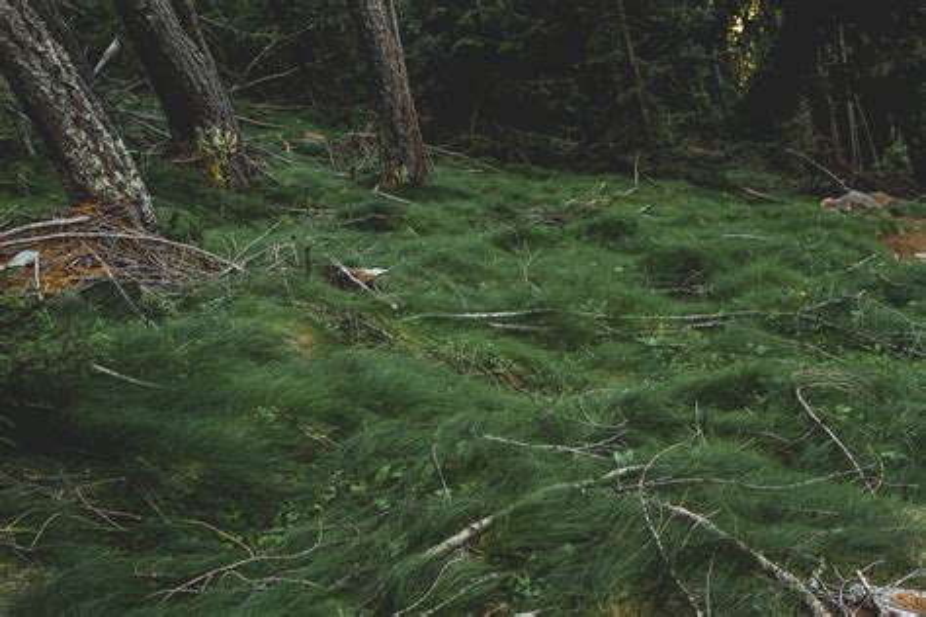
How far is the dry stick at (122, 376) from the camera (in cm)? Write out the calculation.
Opposite edges: (89, 365), (163, 389)
Real size ≈ 30.4 cm
Apparent size = √((163 - 89)² + (389 - 365)²) = 78 px
Focal length ≈ 850 px
Distance = focal length · real size / apparent size = 850 · 30.4 / 78 = 331.3 cm
